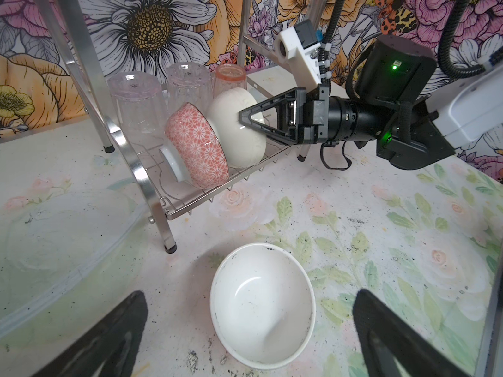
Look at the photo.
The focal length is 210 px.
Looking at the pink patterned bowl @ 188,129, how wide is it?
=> Just about 0.048 meters.
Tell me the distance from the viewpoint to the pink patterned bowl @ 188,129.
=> Close to 0.250 meters.
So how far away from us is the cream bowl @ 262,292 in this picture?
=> Maybe 0.290 meters.
